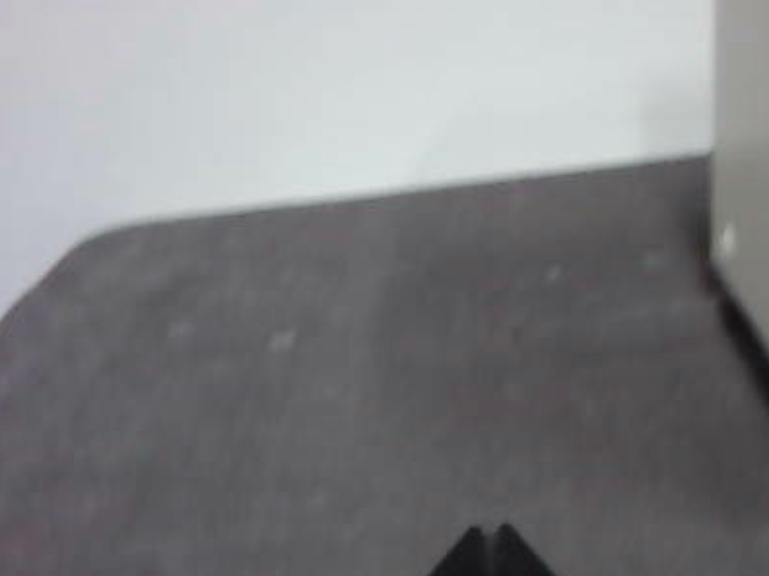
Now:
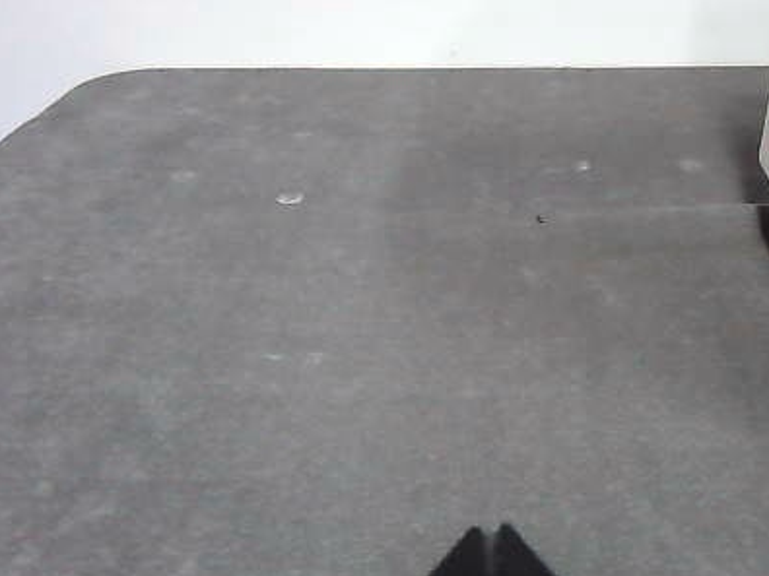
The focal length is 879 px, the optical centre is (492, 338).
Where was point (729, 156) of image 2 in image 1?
[687, 249]
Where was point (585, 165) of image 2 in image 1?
[554, 274]
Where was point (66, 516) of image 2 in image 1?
out of view
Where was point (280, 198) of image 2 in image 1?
[273, 340]
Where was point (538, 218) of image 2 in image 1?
[516, 332]
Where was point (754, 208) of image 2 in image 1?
[715, 302]
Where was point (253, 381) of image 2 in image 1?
[263, 530]
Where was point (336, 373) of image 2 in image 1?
[340, 513]
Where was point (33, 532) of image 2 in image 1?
out of view
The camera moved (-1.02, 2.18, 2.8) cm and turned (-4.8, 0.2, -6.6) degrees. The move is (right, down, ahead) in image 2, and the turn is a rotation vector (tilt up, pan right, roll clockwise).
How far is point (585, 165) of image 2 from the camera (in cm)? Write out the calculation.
In image 1: (554, 274)
Lens distortion: small
With the camera's turn undone = (554, 274) rotated by (4.8, -0.2, 6.6) degrees = (563, 207)
Disparity in y = 207 - 165 = 42 px
Pixels from centre = 207 - 338 = -131 px
Depth = (focal length × move down - pixels from centre × move ahead) / disparity = (879 × 2.18 - (-131) × 2.8) / 42 = (1916.22 - (-366.8)) / 42 = 2283.02 / 42 = 54.4 cm
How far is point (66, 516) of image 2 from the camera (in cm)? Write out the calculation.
In image 1: out of view, so can't triangulate
Depth ≈ 29.5 cm
